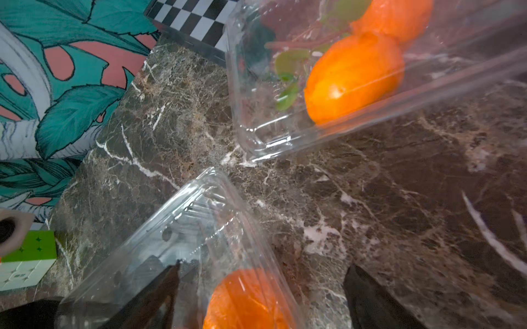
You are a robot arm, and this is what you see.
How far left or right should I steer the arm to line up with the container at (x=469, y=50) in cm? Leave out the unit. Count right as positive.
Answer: 15.4
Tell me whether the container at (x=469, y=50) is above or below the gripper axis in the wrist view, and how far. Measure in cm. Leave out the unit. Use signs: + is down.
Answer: -10.0
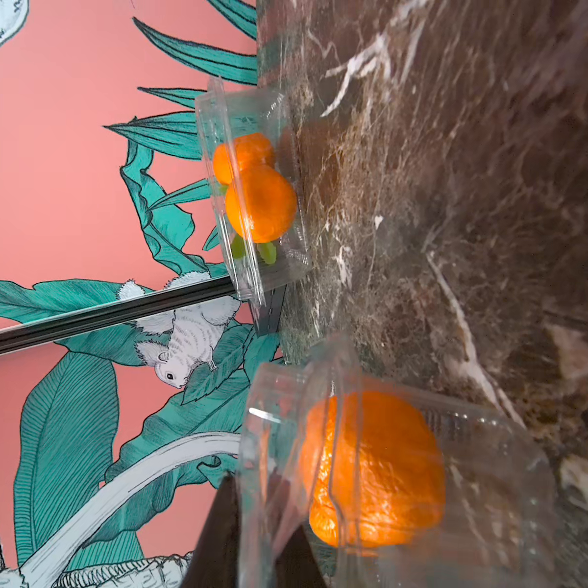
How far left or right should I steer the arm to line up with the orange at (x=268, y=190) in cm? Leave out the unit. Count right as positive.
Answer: 1.4
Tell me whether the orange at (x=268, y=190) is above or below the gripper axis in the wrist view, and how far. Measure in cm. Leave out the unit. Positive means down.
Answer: -4.2
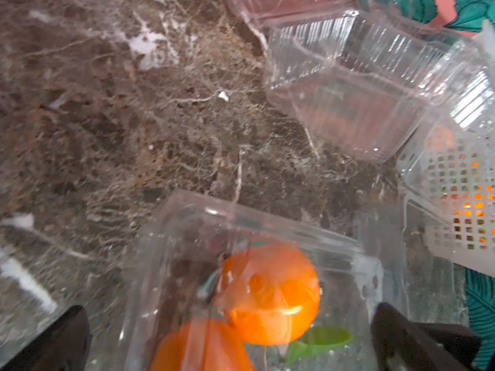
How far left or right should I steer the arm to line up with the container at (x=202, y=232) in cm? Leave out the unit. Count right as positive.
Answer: -1.7
